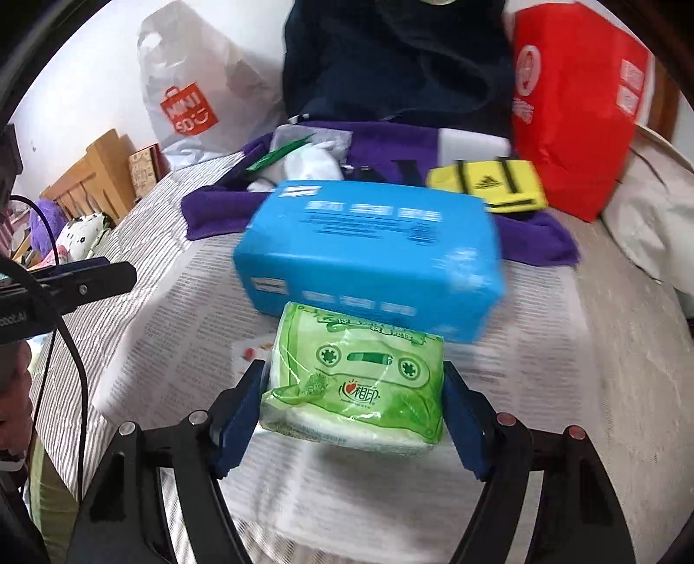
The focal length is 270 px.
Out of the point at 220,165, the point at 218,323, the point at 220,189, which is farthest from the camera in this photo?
the point at 220,165

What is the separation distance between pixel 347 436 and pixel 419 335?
0.05 metres

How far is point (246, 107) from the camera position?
1.101 feet

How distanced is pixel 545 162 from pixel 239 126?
1.490 ft

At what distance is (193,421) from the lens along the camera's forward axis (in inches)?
2.67

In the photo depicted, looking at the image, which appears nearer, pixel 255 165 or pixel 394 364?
pixel 394 364

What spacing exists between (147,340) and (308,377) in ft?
0.57

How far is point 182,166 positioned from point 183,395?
449mm

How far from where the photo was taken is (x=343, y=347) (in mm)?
103

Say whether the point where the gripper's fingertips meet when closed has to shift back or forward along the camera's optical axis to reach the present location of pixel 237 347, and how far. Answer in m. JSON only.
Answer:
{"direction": "forward", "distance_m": 0.041}

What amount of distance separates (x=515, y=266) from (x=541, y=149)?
16.3 centimetres

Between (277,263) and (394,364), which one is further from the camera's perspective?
(277,263)

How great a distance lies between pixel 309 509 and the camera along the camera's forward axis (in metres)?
0.11

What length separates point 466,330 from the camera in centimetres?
15.0

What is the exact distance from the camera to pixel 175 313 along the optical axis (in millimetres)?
192

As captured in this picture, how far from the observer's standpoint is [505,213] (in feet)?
0.65

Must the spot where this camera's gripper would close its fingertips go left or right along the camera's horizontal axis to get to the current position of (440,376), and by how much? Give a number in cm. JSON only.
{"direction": "right", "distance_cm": 3.5}

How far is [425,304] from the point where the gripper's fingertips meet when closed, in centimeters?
5.1

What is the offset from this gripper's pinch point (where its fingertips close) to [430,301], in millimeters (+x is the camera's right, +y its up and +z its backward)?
(41, 33, -9)

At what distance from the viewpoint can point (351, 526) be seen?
0.10 metres

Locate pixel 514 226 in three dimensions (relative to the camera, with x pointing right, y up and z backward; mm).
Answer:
(129, 55, -180)

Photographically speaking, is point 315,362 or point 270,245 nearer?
point 315,362

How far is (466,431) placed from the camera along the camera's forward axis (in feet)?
0.25

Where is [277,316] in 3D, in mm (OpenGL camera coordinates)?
(-52, -14, -182)

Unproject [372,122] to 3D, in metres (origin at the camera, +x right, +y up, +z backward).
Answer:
(0.029, 0.247, -0.322)

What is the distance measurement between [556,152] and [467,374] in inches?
10.57

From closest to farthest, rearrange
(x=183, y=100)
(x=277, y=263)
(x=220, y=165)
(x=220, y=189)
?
(x=277, y=263)
(x=220, y=189)
(x=183, y=100)
(x=220, y=165)
